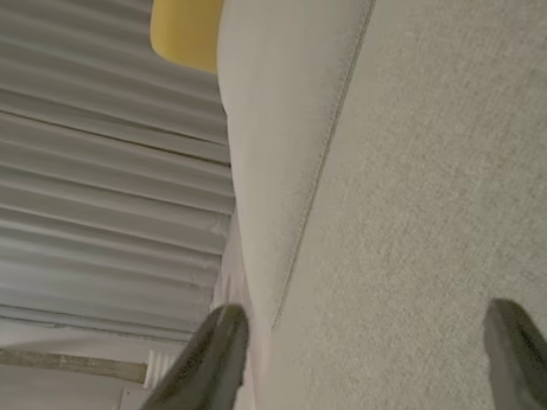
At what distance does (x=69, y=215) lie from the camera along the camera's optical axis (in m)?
3.936

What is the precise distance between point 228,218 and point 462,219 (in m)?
3.789

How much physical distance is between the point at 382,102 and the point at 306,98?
1.110 ft

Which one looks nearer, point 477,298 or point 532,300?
point 532,300

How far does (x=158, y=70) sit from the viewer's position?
12.119ft

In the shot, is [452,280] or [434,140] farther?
[434,140]

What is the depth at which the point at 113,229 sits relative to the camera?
3988 mm

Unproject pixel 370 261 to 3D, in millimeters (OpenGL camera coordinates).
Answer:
(43, -25, -256)

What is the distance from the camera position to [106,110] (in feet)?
12.290

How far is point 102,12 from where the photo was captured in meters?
3.574

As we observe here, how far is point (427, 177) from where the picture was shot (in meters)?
0.221

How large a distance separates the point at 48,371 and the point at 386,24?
383.9 centimetres

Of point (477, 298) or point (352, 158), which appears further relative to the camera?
point (352, 158)

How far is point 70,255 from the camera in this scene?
4.031 metres

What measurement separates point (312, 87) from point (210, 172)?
3312mm

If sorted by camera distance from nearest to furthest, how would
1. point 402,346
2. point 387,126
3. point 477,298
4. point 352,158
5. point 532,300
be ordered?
1. point 532,300
2. point 477,298
3. point 402,346
4. point 387,126
5. point 352,158

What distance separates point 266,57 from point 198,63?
7.006ft

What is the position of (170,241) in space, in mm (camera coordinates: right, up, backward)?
(-678, -250, -4038)

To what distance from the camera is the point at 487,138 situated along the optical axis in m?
0.188

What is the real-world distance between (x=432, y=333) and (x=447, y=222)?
39mm

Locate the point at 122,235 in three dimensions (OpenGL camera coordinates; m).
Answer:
(-0.972, -0.208, -4.002)

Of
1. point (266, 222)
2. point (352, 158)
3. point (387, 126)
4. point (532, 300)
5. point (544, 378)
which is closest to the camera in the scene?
point (544, 378)

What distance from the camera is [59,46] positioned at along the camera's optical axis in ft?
11.870
